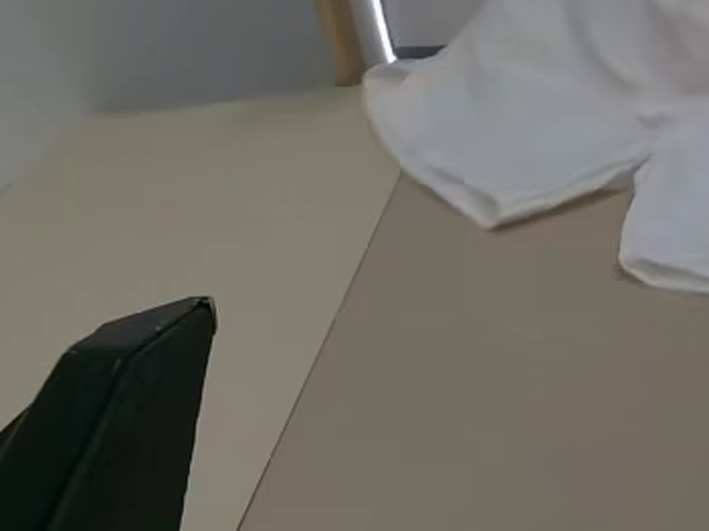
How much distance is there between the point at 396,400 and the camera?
361 mm

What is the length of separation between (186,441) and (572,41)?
537mm

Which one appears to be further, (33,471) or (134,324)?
(134,324)

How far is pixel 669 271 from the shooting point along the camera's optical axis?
391 mm

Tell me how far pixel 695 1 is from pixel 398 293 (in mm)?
282

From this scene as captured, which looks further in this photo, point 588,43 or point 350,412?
point 588,43

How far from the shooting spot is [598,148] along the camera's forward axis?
525mm

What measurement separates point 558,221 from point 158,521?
409 mm

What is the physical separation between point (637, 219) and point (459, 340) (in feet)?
0.427

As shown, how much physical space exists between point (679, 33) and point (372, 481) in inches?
14.75

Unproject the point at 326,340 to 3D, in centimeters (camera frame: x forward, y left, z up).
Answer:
(41.6, 1.5, -3.9)

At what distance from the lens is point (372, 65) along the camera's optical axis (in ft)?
2.521

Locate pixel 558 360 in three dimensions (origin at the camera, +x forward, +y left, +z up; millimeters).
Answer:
(357, -93, -44)

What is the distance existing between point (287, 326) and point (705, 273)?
21.9 cm

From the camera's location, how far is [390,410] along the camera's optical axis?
356mm

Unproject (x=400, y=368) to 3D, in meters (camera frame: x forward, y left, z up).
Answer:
(0.381, -0.022, -0.050)

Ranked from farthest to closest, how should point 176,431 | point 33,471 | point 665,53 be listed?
point 665,53, point 176,431, point 33,471

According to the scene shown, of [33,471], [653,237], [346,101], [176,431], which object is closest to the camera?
[33,471]

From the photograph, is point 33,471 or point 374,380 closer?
point 33,471

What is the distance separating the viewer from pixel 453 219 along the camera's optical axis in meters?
0.493

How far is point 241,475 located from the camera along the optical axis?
1.126 feet

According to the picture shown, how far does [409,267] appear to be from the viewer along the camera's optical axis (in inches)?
18.06

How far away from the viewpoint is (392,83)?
2.229 feet
